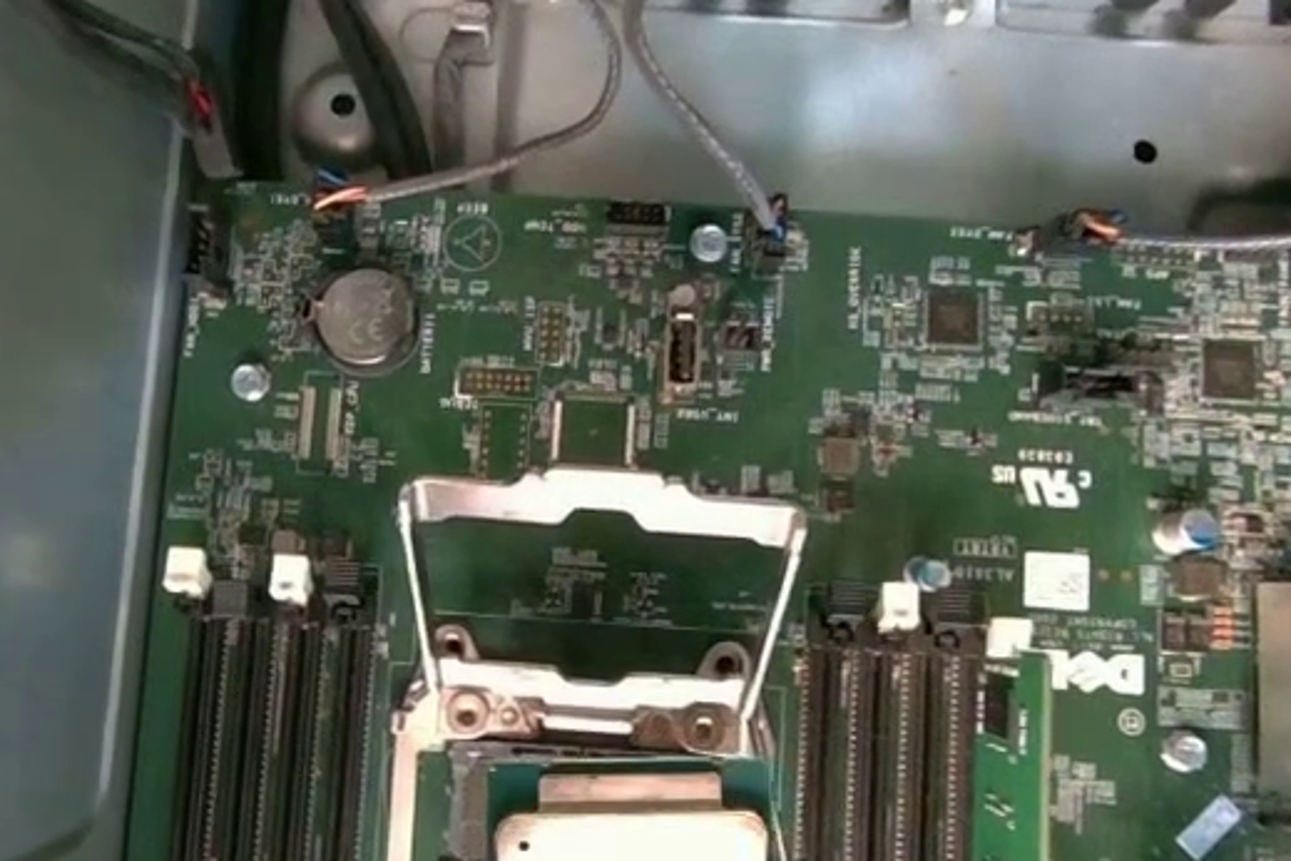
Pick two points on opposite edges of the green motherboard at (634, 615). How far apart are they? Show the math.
True size ≈ 21.8 cm
Endpoints: (162, 592), (1258, 647)
Size in pixels = √((1258 - 162)² + (647 - 592)²) = 1097 px
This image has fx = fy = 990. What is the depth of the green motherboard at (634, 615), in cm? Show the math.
Distance from the camera = focal length · true size / size in pixels = 990 · 21.8 / 1097 = 19.7 cm
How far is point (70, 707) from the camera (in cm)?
17.9
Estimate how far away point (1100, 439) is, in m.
0.203
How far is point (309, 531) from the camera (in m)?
0.204
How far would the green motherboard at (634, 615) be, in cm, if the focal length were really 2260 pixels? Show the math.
Distance from the camera = focal length · true size / size in pixels = 2260 · 21.8 / 1097 = 44.9 cm
